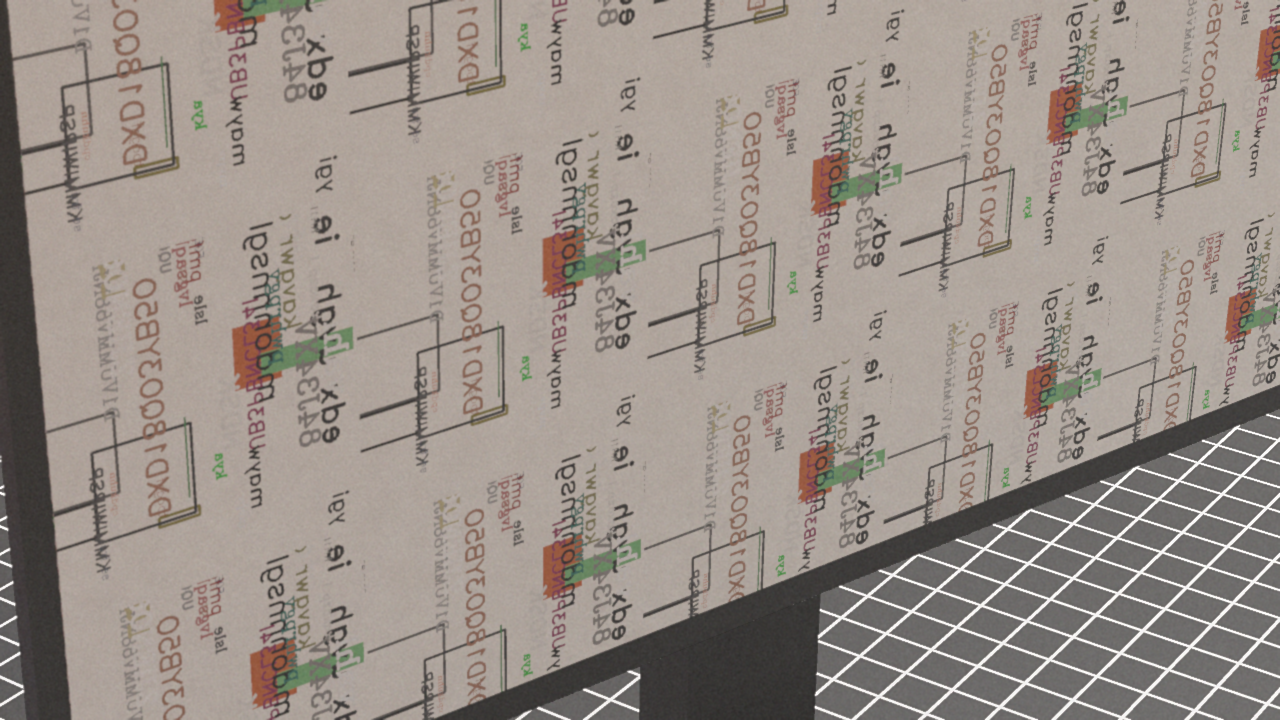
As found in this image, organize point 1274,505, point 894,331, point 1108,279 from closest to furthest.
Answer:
point 894,331 < point 1108,279 < point 1274,505

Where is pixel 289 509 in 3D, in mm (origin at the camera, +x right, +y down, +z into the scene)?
(-94, 40, 758)

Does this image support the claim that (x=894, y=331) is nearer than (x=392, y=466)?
No

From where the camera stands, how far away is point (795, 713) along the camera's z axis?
0.937 m

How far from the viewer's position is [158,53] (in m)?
0.681

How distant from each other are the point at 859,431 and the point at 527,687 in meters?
0.137

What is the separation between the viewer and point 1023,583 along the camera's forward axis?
1184 mm

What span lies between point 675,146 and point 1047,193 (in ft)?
0.530

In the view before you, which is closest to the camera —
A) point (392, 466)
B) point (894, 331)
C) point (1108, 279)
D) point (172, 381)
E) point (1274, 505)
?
point (172, 381)

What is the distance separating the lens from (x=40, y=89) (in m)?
0.665

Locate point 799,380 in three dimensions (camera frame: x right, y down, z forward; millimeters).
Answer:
(49, 6, 864)

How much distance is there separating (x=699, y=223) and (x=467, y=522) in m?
0.109

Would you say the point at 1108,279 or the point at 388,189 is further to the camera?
the point at 1108,279

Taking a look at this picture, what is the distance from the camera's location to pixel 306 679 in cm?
78.4

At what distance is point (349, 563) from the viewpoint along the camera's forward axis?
2.554 feet

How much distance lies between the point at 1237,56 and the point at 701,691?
0.906 feet

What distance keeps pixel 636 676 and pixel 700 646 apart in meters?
0.223

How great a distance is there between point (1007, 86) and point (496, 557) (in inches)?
8.62

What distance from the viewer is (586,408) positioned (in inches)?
32.00

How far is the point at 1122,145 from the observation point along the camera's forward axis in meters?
0.919

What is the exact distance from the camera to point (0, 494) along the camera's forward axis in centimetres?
124.0

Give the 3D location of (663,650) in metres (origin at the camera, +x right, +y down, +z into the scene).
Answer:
(0.007, 0.090, 0.872)
